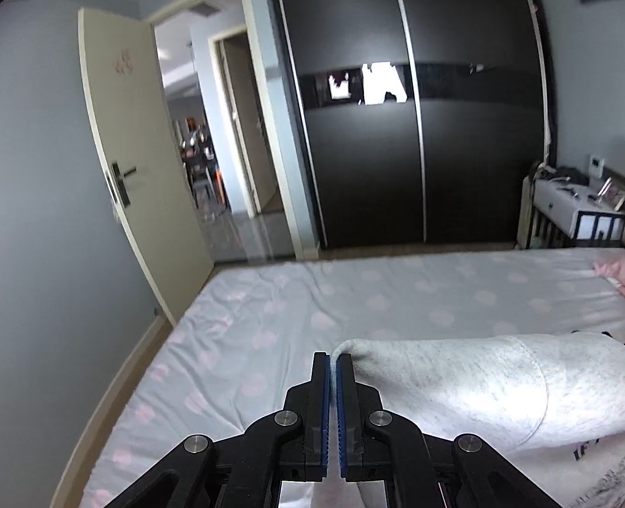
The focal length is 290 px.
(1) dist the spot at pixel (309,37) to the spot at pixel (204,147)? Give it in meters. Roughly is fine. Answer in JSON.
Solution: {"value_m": 2.5}
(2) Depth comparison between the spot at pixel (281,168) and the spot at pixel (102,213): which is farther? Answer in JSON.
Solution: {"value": "spot at pixel (281,168)"}
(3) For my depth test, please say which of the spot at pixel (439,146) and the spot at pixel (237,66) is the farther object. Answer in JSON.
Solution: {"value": "spot at pixel (237,66)"}
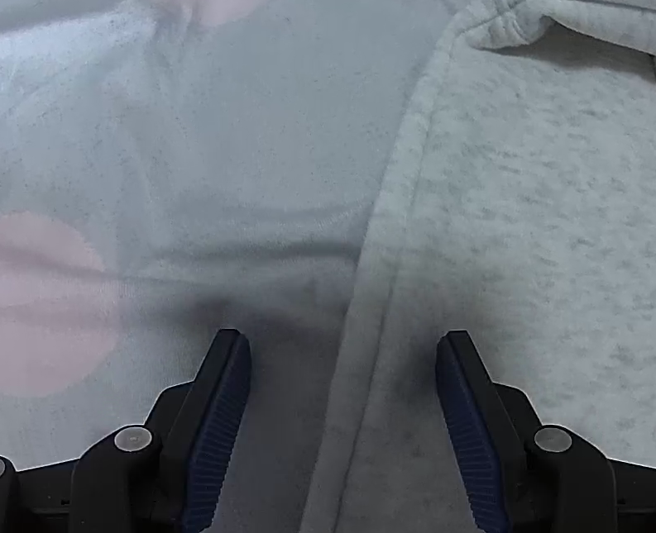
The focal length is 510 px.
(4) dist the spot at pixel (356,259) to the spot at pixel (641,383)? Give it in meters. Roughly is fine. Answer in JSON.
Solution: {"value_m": 0.1}
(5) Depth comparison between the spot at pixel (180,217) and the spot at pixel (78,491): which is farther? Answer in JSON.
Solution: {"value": "spot at pixel (180,217)"}
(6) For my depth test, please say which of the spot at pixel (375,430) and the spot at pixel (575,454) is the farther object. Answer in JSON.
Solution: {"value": "spot at pixel (375,430)"}
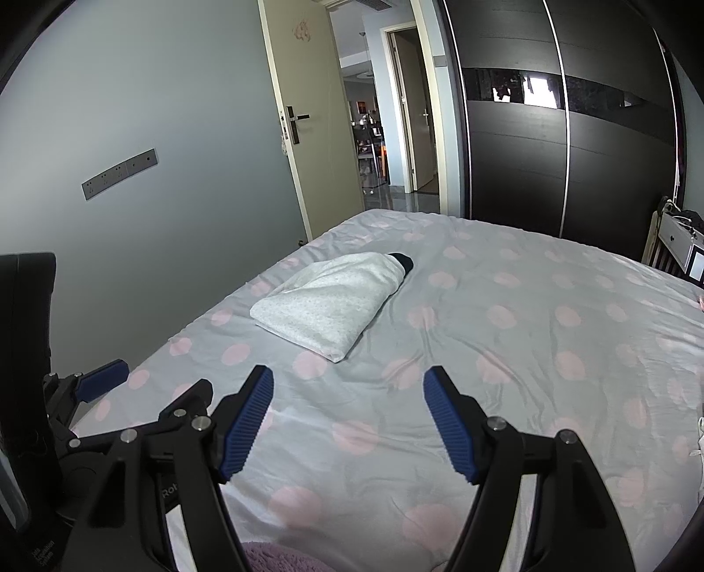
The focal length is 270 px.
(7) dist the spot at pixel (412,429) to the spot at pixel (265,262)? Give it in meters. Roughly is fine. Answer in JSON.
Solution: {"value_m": 1.6}
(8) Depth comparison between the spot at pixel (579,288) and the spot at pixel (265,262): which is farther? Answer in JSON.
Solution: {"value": "spot at pixel (265,262)"}
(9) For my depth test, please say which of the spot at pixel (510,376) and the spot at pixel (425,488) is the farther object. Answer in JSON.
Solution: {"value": "spot at pixel (510,376)"}
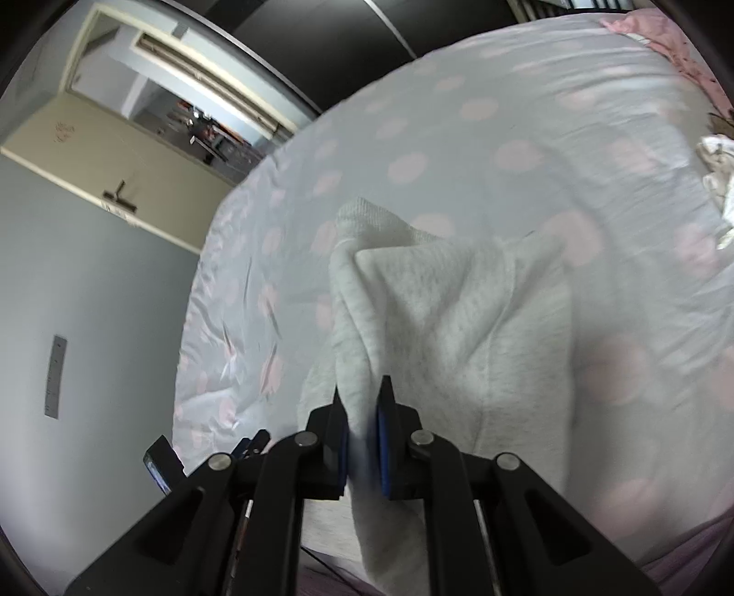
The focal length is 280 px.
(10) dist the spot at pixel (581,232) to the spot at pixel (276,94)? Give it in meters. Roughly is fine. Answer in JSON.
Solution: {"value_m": 1.8}
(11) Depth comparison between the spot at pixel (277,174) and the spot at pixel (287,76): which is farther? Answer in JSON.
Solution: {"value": "spot at pixel (287,76)"}
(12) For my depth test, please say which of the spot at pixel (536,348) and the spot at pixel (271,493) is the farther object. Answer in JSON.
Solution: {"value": "spot at pixel (536,348)"}
